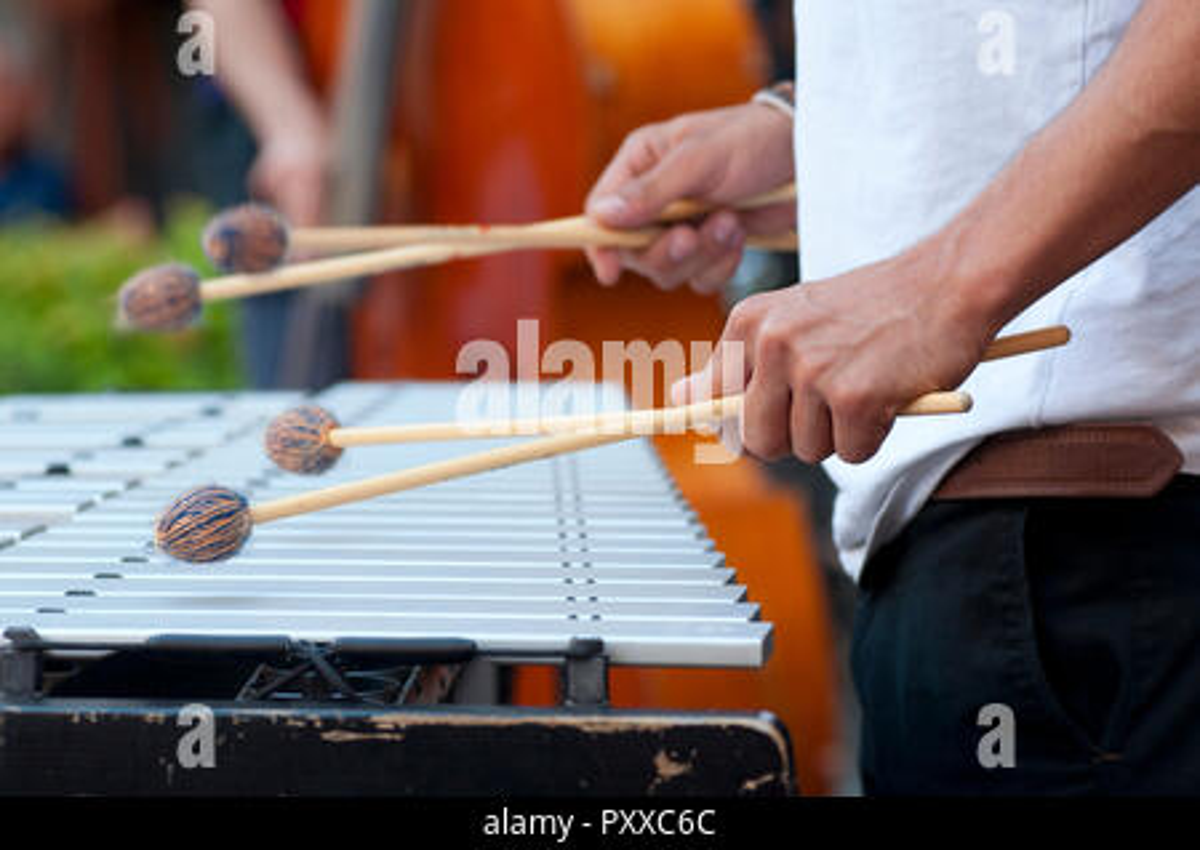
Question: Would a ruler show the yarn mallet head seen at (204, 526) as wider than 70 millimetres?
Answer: no

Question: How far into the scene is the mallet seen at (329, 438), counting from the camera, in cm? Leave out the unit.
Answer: 106.2

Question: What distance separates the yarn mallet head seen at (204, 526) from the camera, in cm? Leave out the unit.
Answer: 97.0

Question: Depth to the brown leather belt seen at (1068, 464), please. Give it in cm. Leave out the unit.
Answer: 99.2

